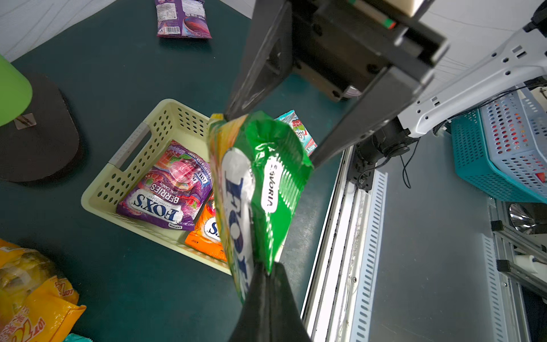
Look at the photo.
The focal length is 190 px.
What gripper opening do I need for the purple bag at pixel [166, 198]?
10.8 cm
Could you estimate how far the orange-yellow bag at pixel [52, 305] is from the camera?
23.3 cm
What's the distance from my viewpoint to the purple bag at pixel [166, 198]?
32.6 cm
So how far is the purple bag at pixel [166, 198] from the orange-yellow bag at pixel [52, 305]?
16.8 cm
